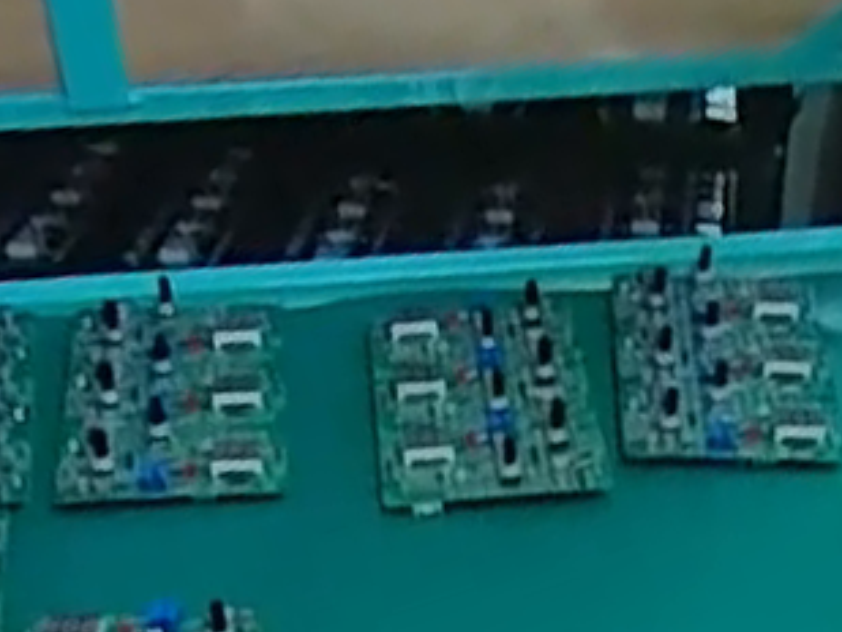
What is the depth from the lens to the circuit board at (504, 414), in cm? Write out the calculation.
Edge pixels: (373, 429), (603, 429)
Real size across the line of sight ≈ 11.2 cm
Size in pixels = 603 - 373 = 230 px
Focal length ≈ 1810 px
Depth = focal length · real size / size in pixels = 1810 · 11.2 / 230 = 88.1 cm
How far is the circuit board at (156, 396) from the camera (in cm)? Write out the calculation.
Edge pixels: (62, 399), (283, 399)
Real size across the line of sight ≈ 10.8 cm
Size in pixels = 283 - 62 = 221 px
Depth = focal length · real size / size in pixels = 1810 · 10.8 / 221 = 88.5 cm
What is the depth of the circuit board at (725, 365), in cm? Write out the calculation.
Edge pixels: (613, 365), (834, 365)
Real size across the line of sight ≈ 11.1 cm
Size in pixels = 834 - 613 = 221 px
Depth = focal length · real size / size in pixels = 1810 · 11.1 / 221 = 90.9 cm
